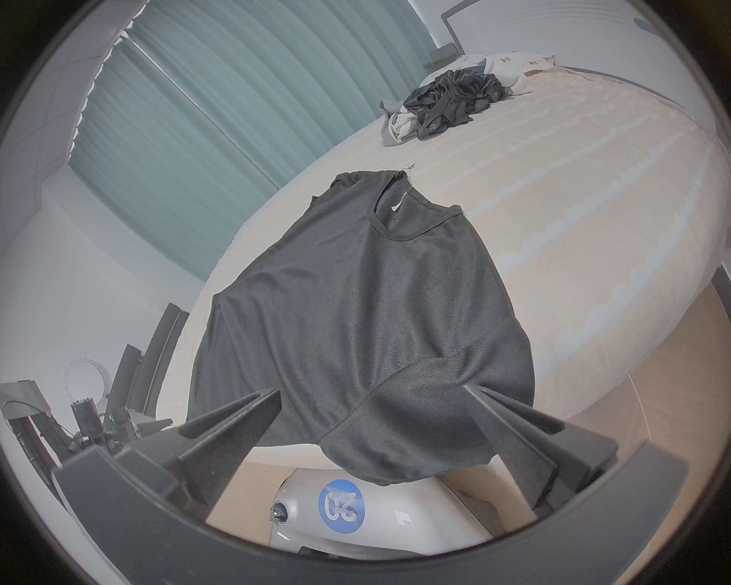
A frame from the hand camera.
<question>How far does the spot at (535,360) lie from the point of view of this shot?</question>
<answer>The camera is 0.096 m from the spot at (535,360).</answer>
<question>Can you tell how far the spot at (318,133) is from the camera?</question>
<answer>Its depth is about 1.247 m.</answer>
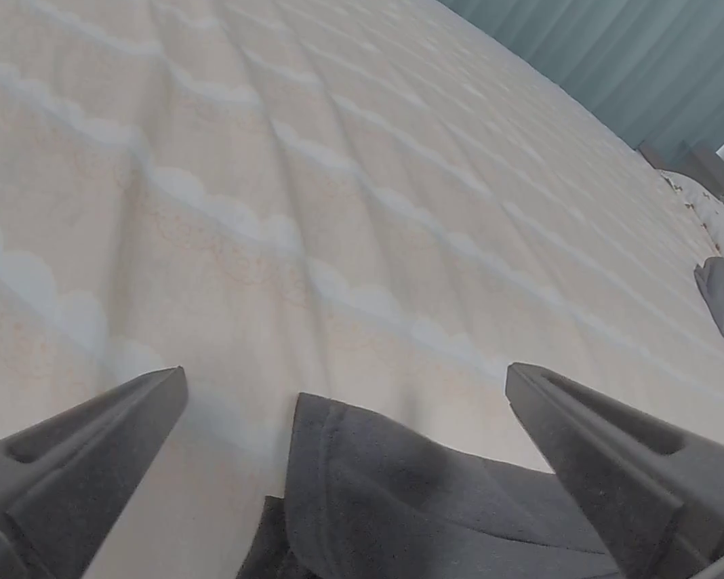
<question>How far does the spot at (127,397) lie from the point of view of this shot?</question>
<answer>The camera is 0.075 m from the spot at (127,397).</answer>
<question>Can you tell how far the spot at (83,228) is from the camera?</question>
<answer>Its depth is about 0.113 m.</answer>
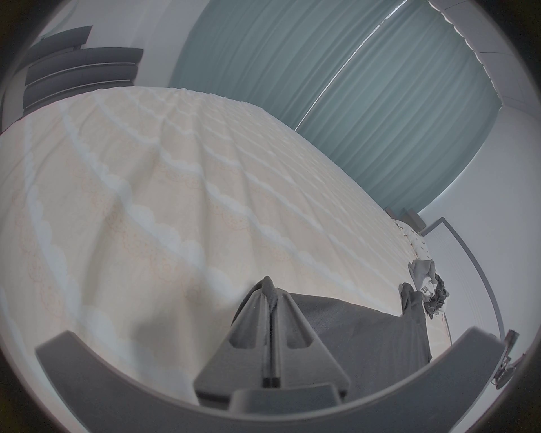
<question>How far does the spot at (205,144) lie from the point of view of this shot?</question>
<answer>The camera is 0.211 m from the spot at (205,144).</answer>
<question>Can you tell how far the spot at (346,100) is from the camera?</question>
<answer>Its depth is about 0.975 m.</answer>
